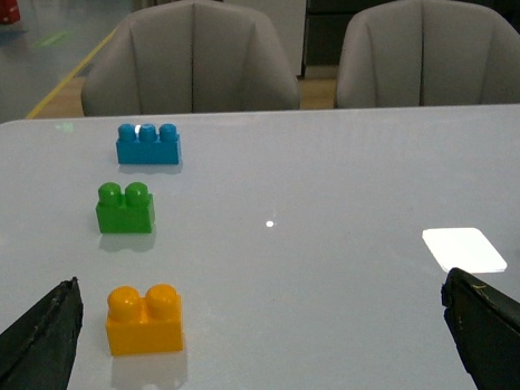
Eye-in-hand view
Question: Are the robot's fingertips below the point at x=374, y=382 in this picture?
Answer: No.

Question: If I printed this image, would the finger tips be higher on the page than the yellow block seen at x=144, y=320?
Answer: Yes.

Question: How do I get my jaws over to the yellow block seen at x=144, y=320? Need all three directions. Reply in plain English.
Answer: Head 6.3 centimeters left, 22.0 centimeters down and 18.8 centimeters forward.

